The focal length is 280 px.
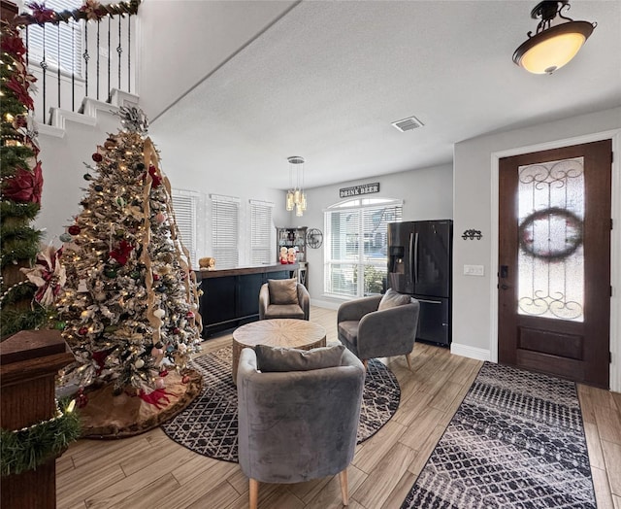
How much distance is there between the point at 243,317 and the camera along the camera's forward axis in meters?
4.57

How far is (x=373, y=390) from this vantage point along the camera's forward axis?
2.63 metres

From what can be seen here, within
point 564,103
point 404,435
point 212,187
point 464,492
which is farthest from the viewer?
point 212,187

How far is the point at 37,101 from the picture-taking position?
361 cm

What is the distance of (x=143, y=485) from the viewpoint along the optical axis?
1.63 m

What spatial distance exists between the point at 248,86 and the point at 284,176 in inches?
120

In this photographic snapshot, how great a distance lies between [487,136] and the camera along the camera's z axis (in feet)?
11.0

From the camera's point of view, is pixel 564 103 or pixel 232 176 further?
pixel 232 176

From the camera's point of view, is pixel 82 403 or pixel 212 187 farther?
pixel 212 187

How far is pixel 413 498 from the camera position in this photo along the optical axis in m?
1.54

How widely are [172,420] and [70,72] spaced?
4782mm

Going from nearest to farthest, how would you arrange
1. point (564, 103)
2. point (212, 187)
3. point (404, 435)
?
1. point (404, 435)
2. point (564, 103)
3. point (212, 187)

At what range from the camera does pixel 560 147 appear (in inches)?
116

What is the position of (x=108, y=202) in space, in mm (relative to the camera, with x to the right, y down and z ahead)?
(-1590, -408, 2178)

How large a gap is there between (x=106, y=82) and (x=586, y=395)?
23.9ft

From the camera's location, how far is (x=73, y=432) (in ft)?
2.47

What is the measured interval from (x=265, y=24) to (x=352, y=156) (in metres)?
2.60

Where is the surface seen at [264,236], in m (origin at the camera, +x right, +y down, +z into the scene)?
(-1.05, -0.41, 6.32)

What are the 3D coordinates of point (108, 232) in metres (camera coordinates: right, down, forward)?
(-1.57, -0.17, 2.14)

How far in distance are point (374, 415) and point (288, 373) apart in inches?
52.0

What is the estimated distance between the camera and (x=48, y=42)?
3.89m

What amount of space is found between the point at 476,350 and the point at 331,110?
10.7 ft
